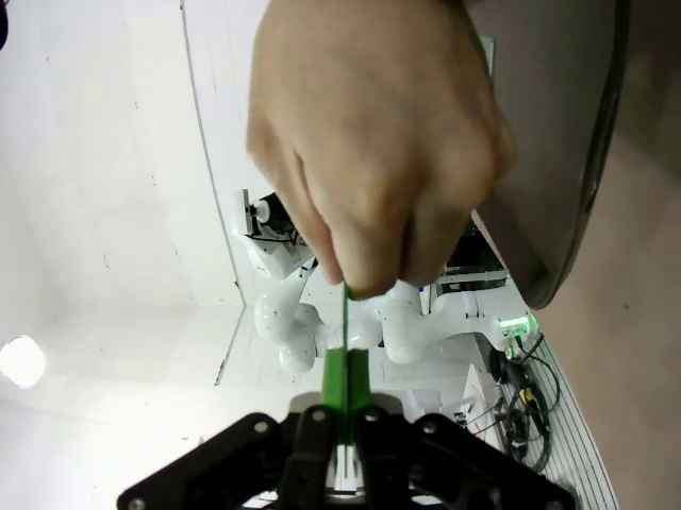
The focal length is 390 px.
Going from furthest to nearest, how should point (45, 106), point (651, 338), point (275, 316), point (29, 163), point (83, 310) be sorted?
1. point (83, 310)
2. point (29, 163)
3. point (45, 106)
4. point (275, 316)
5. point (651, 338)

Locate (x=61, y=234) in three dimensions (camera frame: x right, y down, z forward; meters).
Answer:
(-2.959, -0.335, 3.246)

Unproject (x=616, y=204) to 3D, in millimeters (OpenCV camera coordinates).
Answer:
(325, -72, 361)

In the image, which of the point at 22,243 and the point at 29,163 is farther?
the point at 22,243

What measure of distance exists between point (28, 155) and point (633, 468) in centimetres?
442.2

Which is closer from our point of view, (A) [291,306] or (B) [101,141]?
(A) [291,306]

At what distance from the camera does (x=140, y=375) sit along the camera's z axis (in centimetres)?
302.7

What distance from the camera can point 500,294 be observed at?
0.929 metres

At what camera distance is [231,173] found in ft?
9.902

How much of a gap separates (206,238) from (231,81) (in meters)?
1.451

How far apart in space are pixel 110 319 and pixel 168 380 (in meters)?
1.336

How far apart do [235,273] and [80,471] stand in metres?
2.328

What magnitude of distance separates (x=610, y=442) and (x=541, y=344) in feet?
1.666

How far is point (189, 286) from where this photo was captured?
3660mm

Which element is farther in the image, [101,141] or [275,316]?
[101,141]

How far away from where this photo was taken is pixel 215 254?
11.351 ft

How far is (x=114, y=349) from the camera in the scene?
3304mm

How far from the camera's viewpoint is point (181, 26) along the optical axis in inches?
90.70

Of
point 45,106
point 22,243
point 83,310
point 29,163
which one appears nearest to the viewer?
point 45,106

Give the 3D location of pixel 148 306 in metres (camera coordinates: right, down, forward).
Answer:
(-2.110, 0.446, 3.787)

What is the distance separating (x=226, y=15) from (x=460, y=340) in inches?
134.09

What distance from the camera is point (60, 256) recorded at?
339.0 cm

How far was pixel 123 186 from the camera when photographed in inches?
118.72
